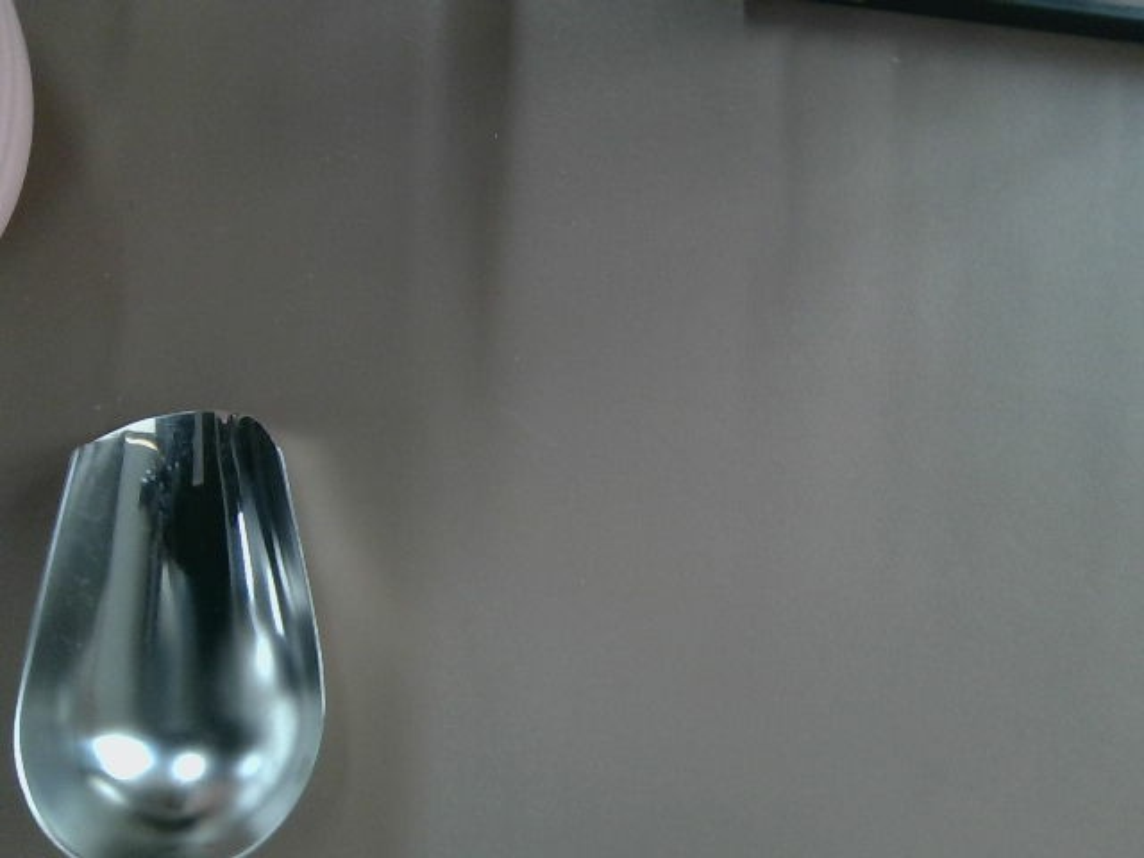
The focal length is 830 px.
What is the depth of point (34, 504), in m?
0.29
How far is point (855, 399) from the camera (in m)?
0.30
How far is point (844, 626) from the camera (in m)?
0.31
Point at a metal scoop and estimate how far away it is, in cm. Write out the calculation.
Location: (172, 705)
Edge pixels: (31, 634), (315, 634)
Apparent span = 315 - 31 = 284 px
Real span ≈ 8.9 cm
Distance from the camera = focal length * real span / apparent span = 830 * 8.9 / 284 = 26.0 cm
